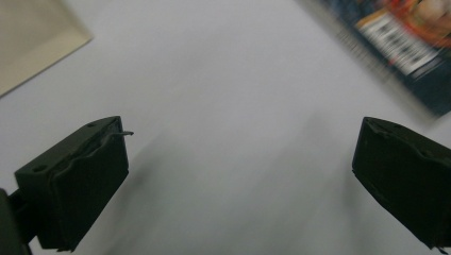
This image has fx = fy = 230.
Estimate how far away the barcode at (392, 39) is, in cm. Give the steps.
Physical span ≈ 3.8 cm
Endpoints: (370, 22), (423, 64)
Apparent span = √((423 − 370)² + (64 − 22)²) = 68 px
Distance = focal length × physical span / apparent span = 230 × 3.8 / 68 = 12.9 cm
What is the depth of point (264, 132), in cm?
11.4
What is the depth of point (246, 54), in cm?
13.0
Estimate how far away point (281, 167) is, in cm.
10.8
